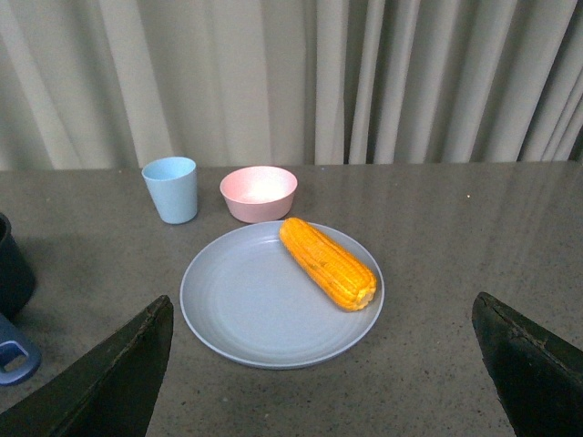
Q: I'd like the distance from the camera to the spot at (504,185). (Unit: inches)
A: 25.9 inches
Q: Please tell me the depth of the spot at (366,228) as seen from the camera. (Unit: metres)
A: 0.540 metres
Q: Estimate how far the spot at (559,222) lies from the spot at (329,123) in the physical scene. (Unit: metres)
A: 0.410 metres
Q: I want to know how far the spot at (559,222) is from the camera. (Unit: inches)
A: 21.9 inches
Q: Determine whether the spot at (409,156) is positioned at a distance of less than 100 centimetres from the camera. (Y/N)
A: Y
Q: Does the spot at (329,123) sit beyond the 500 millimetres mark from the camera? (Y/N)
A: Y
